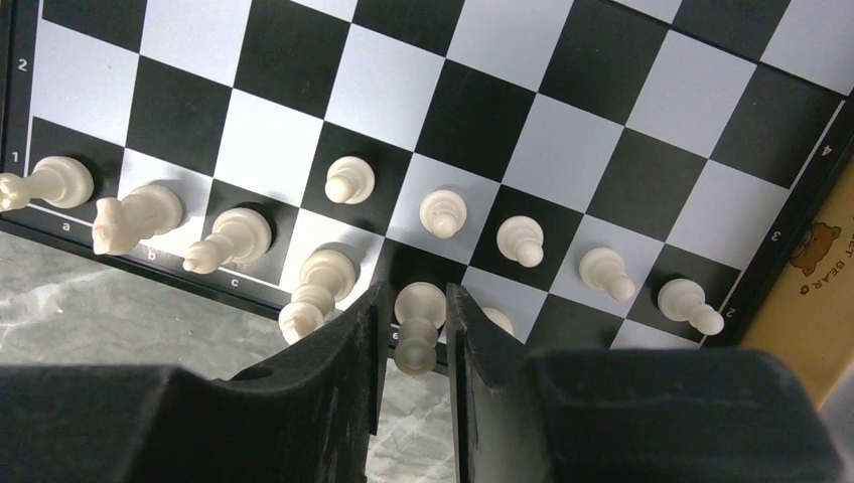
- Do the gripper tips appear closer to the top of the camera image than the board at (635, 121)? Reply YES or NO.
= NO
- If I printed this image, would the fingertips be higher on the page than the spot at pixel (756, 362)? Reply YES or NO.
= YES
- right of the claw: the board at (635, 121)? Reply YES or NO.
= YES
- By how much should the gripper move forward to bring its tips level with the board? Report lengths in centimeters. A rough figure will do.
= 4
